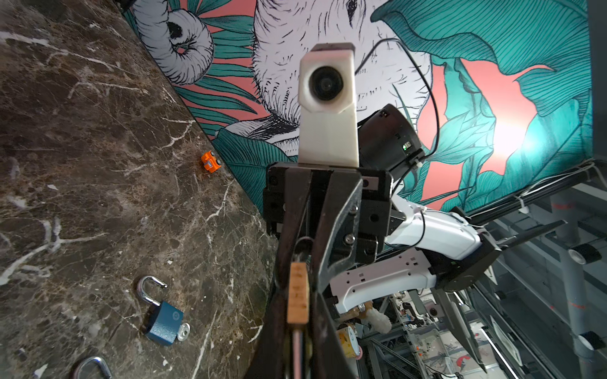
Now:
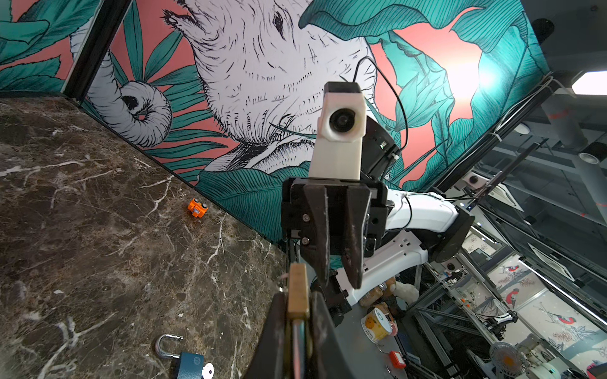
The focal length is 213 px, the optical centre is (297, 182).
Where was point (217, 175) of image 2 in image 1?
[236, 138]
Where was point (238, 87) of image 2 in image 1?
[288, 57]
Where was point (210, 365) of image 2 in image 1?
[186, 325]
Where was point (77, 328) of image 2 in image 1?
[62, 234]
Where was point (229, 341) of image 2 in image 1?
[210, 307]
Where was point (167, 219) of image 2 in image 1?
[179, 161]
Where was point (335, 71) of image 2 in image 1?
[389, 78]
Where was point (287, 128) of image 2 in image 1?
hidden
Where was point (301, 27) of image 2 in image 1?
[372, 20]
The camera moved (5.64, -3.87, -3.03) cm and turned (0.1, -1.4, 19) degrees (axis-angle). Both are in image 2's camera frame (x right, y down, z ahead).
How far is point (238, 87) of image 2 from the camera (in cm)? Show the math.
Match in image 1: (288, 57)
Lens distortion: small, but non-square pixels can throw off triangulation
Depth ≈ 60.7 cm
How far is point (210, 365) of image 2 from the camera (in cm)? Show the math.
Match in image 1: (186, 325)
Lens distortion: small, but non-square pixels can throw off triangulation
Depth ≈ 32.3 cm
